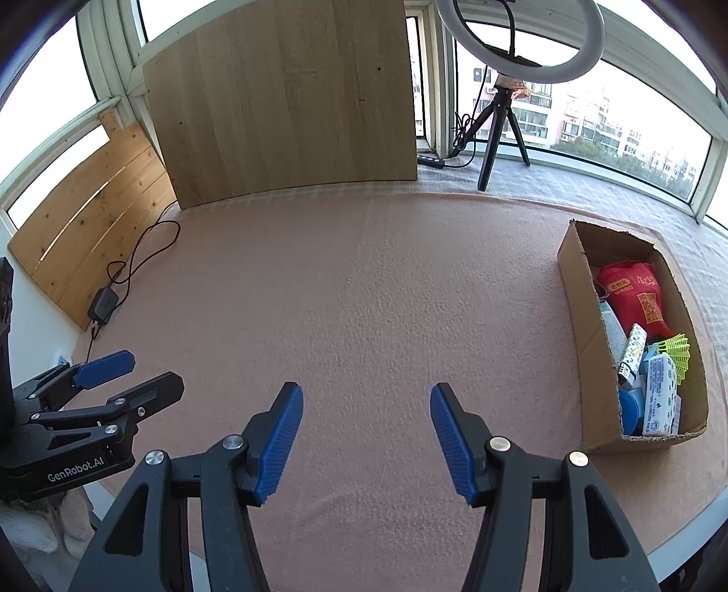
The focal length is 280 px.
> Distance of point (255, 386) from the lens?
26.8cm
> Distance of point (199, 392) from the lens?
27.0cm
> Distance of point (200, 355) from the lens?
29.9cm
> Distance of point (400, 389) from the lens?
24.9cm
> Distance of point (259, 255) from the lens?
38.6cm
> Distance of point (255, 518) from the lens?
19.0cm
